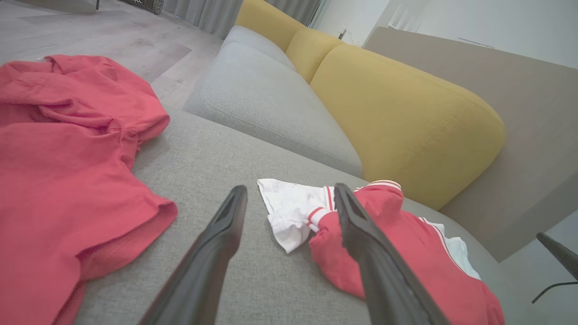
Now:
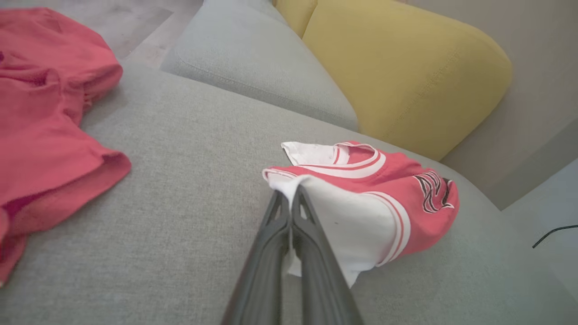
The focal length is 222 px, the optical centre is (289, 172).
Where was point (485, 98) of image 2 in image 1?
[482, 155]
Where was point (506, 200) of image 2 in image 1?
[504, 253]
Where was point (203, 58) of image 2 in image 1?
[227, 101]
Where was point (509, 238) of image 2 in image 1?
[510, 294]
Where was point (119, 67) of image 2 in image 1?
[167, 116]
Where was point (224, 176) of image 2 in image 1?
[256, 226]
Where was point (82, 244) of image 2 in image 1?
[136, 292]
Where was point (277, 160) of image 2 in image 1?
hidden
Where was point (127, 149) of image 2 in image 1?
[172, 195]
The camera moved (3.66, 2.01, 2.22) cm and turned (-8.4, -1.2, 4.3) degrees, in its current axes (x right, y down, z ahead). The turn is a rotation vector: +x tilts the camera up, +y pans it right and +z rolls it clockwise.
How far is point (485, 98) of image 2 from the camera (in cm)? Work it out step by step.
Same point in image 1: (482, 155)
Lens distortion: too large to triangulate
Depth: about 60.4 cm
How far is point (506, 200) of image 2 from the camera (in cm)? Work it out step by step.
Same point in image 1: (504, 253)
Lens distortion: too large to triangulate
Depth: about 73.1 cm
